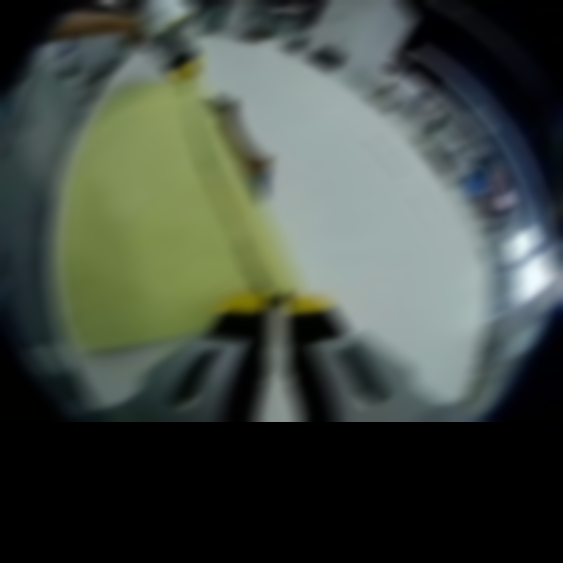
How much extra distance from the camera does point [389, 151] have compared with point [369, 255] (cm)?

21.2cm.

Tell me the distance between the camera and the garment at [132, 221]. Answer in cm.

11.2cm.

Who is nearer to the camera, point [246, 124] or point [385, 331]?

Point [385, 331].

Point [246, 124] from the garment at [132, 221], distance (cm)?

19.2cm.

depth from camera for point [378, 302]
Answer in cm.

14.9cm.

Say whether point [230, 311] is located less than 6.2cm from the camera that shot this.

No.

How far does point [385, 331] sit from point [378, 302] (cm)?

3.4cm.

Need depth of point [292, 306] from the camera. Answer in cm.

8.8cm.

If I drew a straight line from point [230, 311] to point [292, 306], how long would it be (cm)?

3.2cm.

